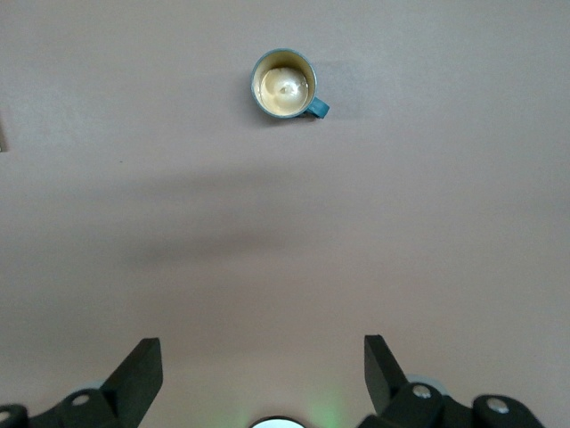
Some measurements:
Give the 3D distance separating the spot at (469, 25) and the spot at (250, 282). Round it. Say it as you would aloud. fifty-two centimetres
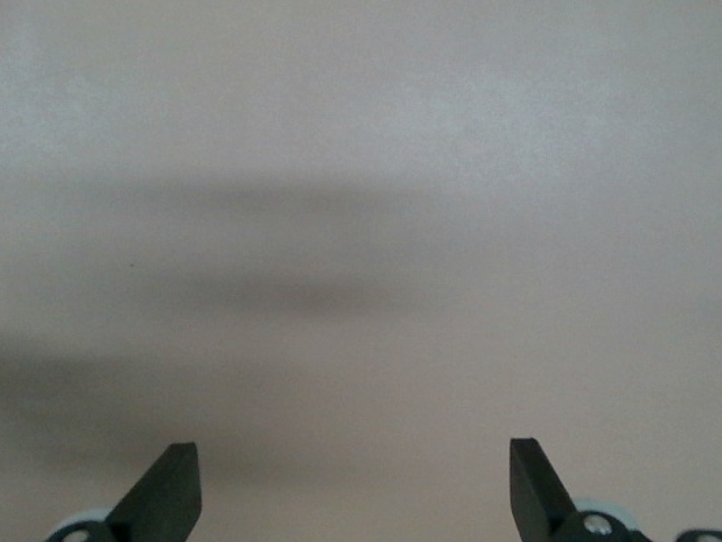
Give the 3D distance separating the spot at (492, 163) and the spot at (715, 337). Round it. Say it as you would aloud. twenty-nine centimetres
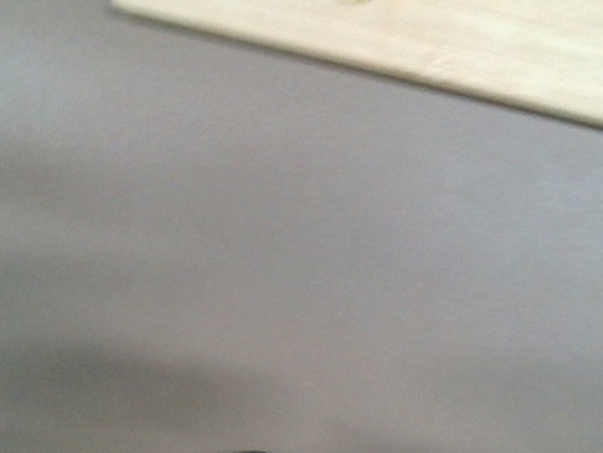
Give the 3D distance separating the spot at (428, 362) and the spot at (430, 93). Round it. Say it as you would aloud. fifteen centimetres
